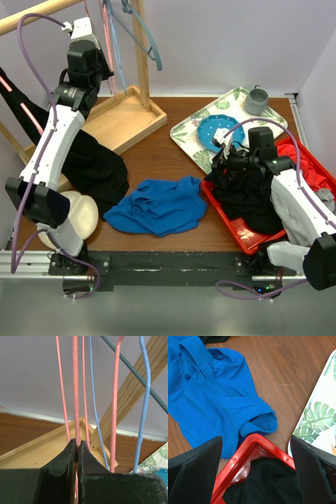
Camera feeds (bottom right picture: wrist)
How far does the surface at 173,482 lie from the point of view of this shot? (in centimeters) Format: JSON
Answer:
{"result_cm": 6.4}
Which lies at the greater depth: the surface at 325,394 or the surface at 250,417? Format: JSON
Answer:
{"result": "surface at 325,394"}
Which is further into the scene, the surface at 334,358 or the red tray at 254,441? Format: JSON
Answer:
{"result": "surface at 334,358"}
From where this photo was taken, how far away is the surface at 327,366? (in centimeters) Format: JSON
Answer:
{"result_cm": 30.9}
Find the distance between the surface at 216,438 and the camera. (in centimeters) Format: JSON
Answer:
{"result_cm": 13.3}
Guess how far the surface at 315,420 is from the lens. (in centimeters) Format: JSON
Answer:
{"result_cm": 30.0}
Tell me the distance between the red tray at 254,441 and the surface at 250,417. (in centimeters) Format: JSON
Answer:
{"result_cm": 4.9}
